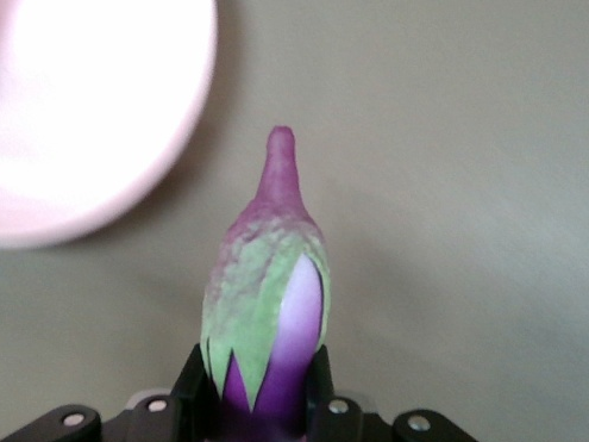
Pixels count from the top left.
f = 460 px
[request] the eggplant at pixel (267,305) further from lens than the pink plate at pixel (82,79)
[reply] No.
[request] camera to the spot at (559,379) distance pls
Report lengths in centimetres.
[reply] About 22.9 centimetres.
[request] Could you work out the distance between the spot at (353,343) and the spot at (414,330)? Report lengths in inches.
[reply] Around 1.2 inches.
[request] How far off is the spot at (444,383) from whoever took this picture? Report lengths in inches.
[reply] I'd say 9.2 inches.
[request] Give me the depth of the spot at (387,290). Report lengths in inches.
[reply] Around 9.1 inches.
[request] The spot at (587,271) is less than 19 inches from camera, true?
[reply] Yes.
